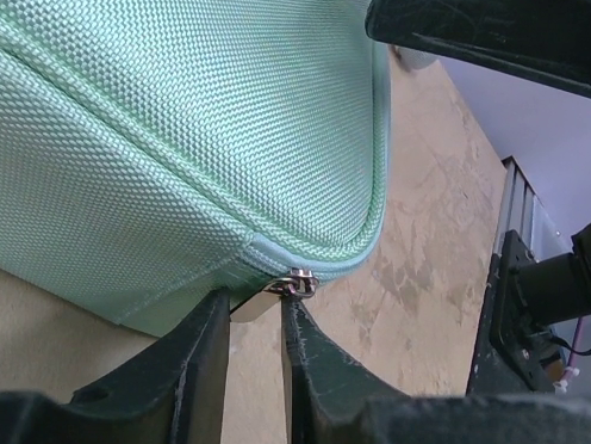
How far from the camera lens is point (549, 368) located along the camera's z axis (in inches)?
18.44

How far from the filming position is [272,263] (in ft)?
0.422

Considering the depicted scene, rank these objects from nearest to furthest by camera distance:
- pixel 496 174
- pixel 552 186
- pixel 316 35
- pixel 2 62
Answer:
1. pixel 2 62
2. pixel 316 35
3. pixel 496 174
4. pixel 552 186

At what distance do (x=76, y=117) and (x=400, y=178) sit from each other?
1.146 feet

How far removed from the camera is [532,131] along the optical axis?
689mm

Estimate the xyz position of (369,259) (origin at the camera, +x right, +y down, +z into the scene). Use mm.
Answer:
(52, 26, 330)

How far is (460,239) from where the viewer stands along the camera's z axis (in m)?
0.466

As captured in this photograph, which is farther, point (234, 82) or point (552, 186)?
point (552, 186)

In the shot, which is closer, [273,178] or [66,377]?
[273,178]

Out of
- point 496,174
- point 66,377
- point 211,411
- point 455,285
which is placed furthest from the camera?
point 496,174

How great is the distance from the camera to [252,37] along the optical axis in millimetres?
148

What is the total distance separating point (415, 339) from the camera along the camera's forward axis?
332mm

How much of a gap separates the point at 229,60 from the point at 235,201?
44mm

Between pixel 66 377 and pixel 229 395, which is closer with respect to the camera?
pixel 66 377

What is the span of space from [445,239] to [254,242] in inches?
13.78

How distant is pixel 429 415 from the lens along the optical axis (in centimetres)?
3.3

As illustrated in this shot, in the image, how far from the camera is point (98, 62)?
103 mm

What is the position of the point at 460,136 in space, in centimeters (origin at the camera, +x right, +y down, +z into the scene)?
(20.9, -10.8, 59.6)

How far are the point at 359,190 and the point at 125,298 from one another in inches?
3.47

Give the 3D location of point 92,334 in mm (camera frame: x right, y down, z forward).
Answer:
(-77, 42, 172)

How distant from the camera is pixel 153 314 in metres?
0.164

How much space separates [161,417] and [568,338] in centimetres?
54.9

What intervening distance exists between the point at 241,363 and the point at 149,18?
0.506 ft
